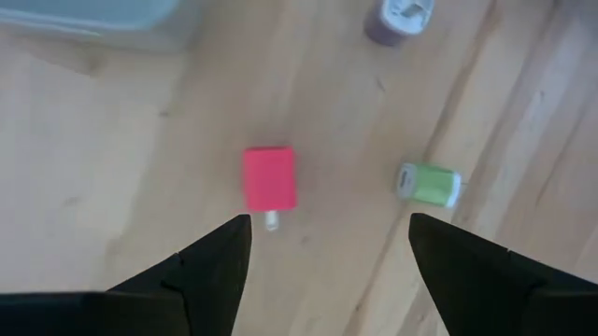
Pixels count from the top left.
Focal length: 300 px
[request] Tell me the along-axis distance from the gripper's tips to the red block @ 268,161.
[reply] It's 8 cm.
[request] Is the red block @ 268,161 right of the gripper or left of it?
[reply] I'd say left.
